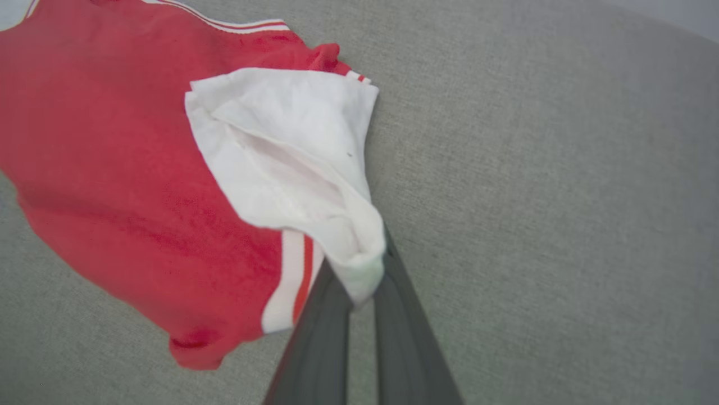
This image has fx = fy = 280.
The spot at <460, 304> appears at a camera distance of 14.9 centimetres.
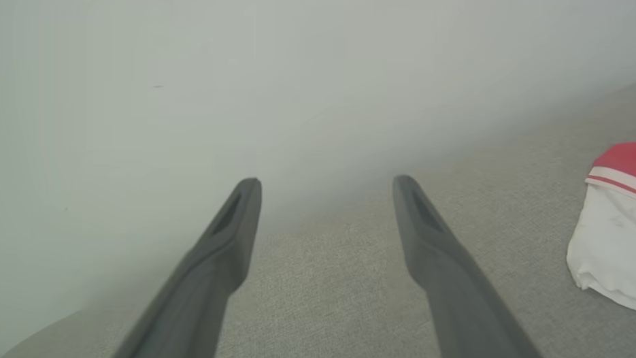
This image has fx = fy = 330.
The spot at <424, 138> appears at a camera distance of 56.4 centimetres.
